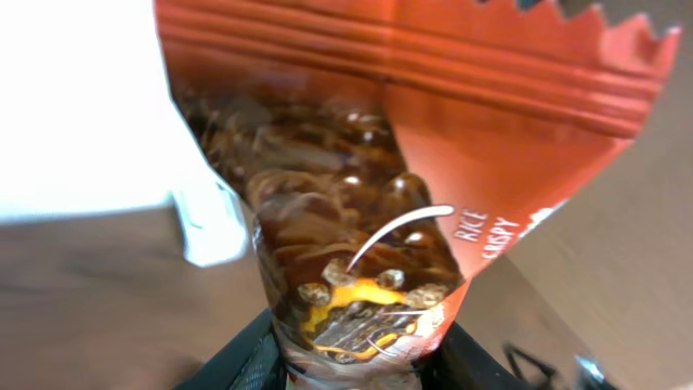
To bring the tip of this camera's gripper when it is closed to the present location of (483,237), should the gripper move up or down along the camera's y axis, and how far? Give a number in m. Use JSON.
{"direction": "up", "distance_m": 0.026}

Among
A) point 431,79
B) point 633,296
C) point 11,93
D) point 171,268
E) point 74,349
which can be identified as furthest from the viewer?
point 633,296

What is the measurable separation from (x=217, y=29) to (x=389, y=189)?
0.036 metres

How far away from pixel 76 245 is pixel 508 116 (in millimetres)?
649

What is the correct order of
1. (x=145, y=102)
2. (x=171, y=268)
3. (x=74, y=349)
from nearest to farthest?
(x=74, y=349) → (x=145, y=102) → (x=171, y=268)

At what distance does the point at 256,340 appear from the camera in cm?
7.0

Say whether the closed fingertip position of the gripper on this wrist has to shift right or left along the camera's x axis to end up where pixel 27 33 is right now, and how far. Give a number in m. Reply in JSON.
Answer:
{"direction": "left", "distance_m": 0.343}

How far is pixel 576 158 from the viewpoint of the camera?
0.053 metres

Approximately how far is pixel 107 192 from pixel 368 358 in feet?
2.128

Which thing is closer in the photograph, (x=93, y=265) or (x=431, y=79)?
(x=431, y=79)

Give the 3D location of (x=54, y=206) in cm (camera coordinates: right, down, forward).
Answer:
(-45.7, 1.7, 54.0)

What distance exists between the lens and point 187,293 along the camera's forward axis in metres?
0.554

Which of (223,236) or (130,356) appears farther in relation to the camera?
(223,236)

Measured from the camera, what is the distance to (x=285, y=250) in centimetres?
6.2

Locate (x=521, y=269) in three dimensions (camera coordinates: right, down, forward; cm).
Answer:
(52.7, 22.5, 107.0)

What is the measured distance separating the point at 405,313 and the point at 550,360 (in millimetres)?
995

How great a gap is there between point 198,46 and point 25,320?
0.570m

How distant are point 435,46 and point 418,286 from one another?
0.131 ft

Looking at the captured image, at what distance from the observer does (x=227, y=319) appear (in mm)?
554

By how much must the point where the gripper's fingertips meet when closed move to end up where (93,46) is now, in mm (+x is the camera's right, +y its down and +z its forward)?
(-304, -212, 320)

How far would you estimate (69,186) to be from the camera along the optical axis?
530mm

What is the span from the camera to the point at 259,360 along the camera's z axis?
68 millimetres

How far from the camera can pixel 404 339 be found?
0.223ft

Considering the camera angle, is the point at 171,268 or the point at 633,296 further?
the point at 633,296

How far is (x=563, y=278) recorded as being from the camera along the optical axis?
99.9 cm

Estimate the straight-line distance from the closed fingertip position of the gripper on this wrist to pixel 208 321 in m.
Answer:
0.517

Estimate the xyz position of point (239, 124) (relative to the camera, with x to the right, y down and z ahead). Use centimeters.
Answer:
(-1.8, -1.2, 5.8)
